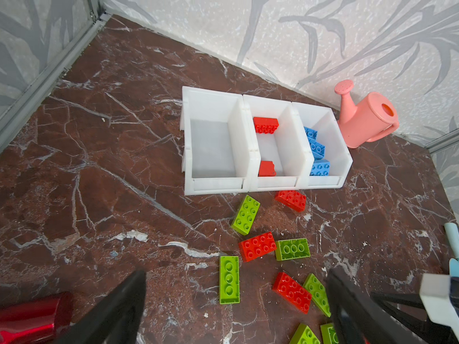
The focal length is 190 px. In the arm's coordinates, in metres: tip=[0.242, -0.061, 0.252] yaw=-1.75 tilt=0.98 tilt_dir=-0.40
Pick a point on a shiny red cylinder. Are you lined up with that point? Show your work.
Shiny red cylinder: at (14, 318)
Spot straight below the gripper: (182, 280)
Gap right in the picture ≈ -0.173 m
Gap up in the picture ≈ -0.032 m
Picture right, in the arm's axes = (cos(yaw), sin(yaw)) = (cos(-1.75), sin(-1.75)) = (-0.178, -0.984)
Picture up, in the arm's axes = (-sin(yaw), cos(yaw)) = (0.984, -0.178)
Move = gap right × picture right + gap up × picture up = -0.173 × (-0.178, -0.984) + (-0.032) × (0.984, -0.178) = (-0.001, 0.176) m
Target = tip + move = (0.242, -0.061) + (-0.001, 0.176) = (0.241, 0.115) m
Distance to move = √((-0.001)² + 0.176²) = 0.176 m
Lined up (within 0.02 m)? 0.176 ≥ 0.02, so no
